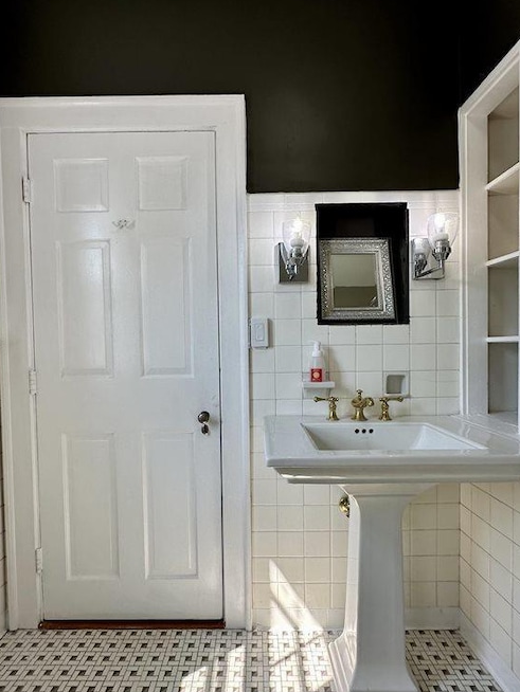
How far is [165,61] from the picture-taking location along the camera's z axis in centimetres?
217

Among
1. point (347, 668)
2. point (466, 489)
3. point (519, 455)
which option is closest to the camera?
point (519, 455)

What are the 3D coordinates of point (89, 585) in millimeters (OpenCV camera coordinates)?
(-734, 1033, 2196)

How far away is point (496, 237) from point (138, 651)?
2.22 meters

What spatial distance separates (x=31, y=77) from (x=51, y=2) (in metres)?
0.31

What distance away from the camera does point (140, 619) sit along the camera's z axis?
2203mm

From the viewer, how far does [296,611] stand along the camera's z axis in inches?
85.0

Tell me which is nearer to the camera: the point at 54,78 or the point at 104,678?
the point at 104,678

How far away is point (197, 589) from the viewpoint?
2.18 metres

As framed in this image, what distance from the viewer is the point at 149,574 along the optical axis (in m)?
2.19

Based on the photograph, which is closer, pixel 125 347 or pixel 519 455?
pixel 519 455

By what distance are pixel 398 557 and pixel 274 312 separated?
3.41 ft

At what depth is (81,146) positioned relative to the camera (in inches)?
85.5

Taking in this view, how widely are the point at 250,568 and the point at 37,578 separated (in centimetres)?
92

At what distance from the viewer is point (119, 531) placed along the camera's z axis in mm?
2193

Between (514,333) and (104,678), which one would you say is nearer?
(104,678)

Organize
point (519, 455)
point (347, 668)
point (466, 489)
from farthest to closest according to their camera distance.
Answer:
point (466, 489) → point (347, 668) → point (519, 455)

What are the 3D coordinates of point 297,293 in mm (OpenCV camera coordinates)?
(154, -218, 2177)

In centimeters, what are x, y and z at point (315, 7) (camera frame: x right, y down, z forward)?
(23, -139, 217)

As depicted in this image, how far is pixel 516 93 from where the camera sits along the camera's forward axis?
2.07 metres

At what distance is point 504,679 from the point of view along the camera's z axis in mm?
1775

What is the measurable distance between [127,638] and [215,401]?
1038 millimetres

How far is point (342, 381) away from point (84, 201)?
1.32 meters
